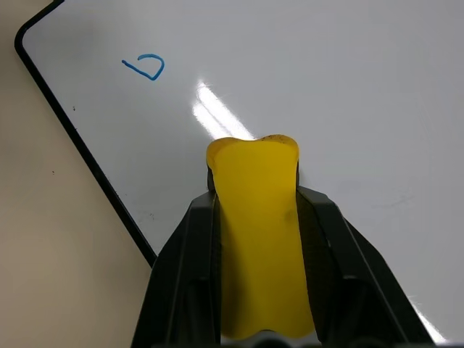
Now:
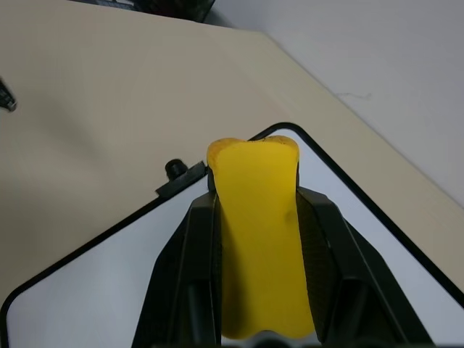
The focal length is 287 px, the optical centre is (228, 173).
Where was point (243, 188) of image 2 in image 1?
moved
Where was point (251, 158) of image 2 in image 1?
moved
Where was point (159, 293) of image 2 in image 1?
on the gripper
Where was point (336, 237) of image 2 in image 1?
on the gripper
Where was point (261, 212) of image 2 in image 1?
moved
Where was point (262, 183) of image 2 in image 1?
moved
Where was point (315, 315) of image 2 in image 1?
on the gripper
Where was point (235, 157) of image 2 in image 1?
moved
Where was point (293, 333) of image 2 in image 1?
moved
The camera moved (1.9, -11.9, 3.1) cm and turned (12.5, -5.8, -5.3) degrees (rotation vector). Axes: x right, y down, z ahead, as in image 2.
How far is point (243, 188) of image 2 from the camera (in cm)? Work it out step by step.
In image 1: it moved, so can't triangulate
Depth ~ 9.7 cm
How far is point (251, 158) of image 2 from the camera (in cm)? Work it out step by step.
In image 1: it moved, so can't triangulate
Depth ~ 10.1 cm
